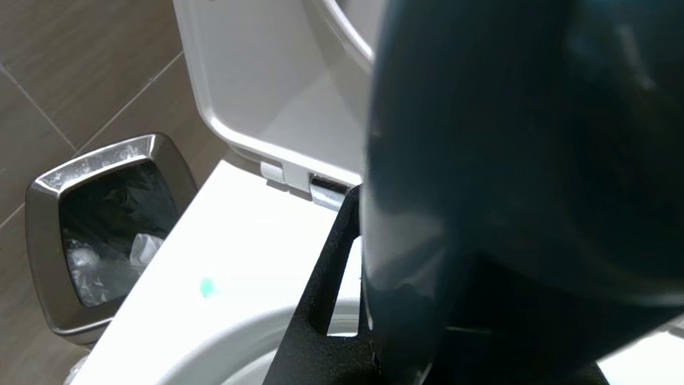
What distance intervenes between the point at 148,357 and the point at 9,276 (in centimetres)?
43.3

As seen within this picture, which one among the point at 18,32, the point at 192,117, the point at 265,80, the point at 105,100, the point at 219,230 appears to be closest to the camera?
the point at 265,80

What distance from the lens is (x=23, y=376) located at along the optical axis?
2.222 feet

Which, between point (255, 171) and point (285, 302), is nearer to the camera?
point (285, 302)

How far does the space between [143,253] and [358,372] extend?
0.62 m

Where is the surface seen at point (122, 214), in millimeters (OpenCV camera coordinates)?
(-292, 30, 650)

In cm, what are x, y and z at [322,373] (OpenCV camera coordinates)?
(-0.3, 2.9, 7.3)

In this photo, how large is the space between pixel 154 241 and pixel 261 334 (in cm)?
40.3

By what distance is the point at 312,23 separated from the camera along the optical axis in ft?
0.82

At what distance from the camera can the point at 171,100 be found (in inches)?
29.30

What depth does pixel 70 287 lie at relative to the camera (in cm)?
49.6

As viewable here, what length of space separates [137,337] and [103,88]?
0.44 metres

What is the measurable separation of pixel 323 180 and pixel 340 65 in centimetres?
9.6

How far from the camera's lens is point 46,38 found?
1.855 feet

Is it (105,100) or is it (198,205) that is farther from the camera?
(105,100)

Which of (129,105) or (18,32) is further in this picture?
(129,105)

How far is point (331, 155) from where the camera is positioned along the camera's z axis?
1.013 ft

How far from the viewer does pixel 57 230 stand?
1.784 ft

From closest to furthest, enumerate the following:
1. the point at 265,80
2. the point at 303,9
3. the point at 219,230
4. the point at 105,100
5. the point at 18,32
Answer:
the point at 303,9 → the point at 265,80 → the point at 219,230 → the point at 18,32 → the point at 105,100

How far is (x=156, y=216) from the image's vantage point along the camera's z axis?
0.67 metres

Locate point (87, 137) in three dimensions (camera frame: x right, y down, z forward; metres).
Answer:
(-0.334, -0.072, 0.650)

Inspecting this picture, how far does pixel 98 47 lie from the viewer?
24.40 inches

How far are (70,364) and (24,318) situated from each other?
134 millimetres
